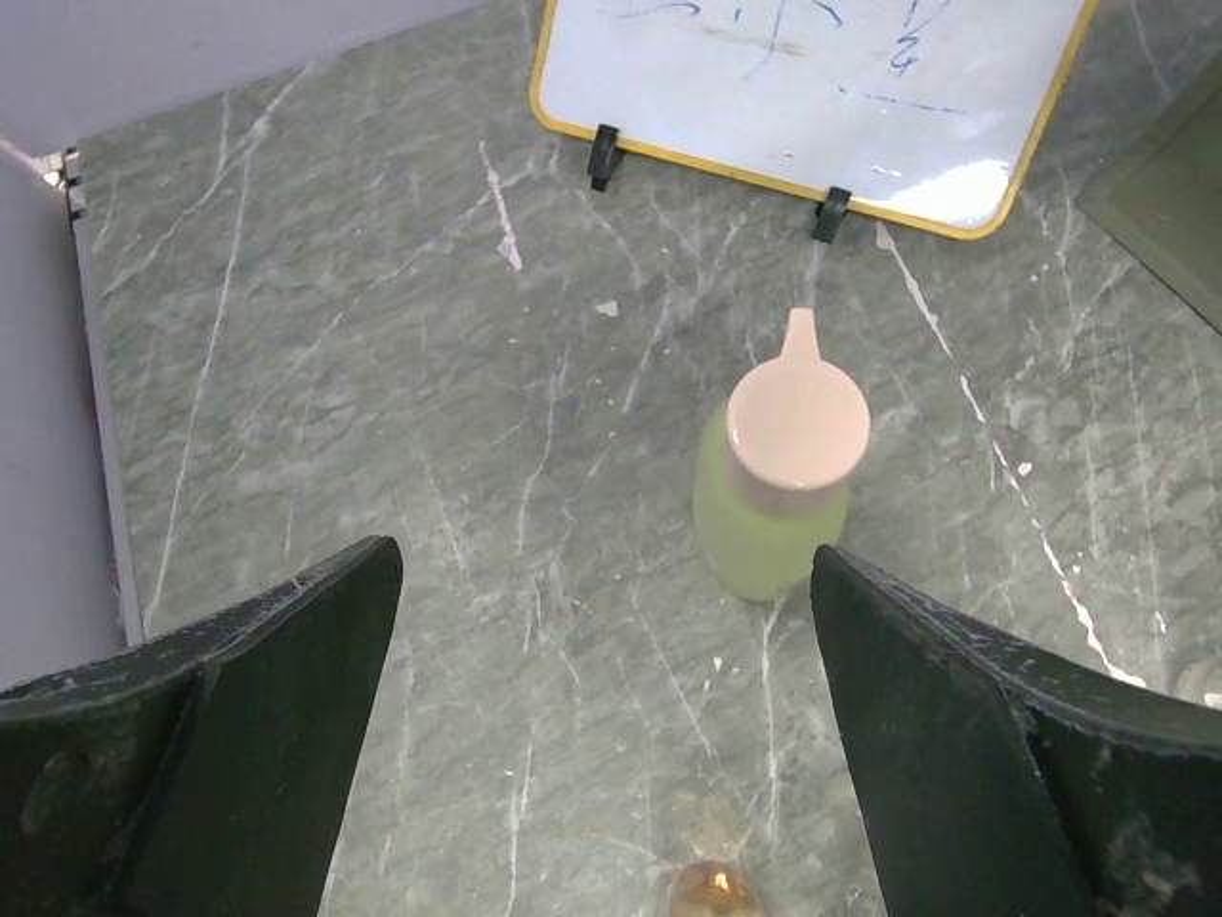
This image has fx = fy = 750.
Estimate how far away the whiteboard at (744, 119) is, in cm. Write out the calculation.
Actual size ≈ 29.5 cm
Opposite edges: (541, 119), (1045, 119)
Size in the image = 1045 - 541 = 504 px
Depth = focal length * actual size / size in the image = 750 * 29.5 / 504 = 43.9 cm
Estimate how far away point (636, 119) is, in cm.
46.4
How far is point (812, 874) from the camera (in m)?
0.373
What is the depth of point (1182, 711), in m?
0.072
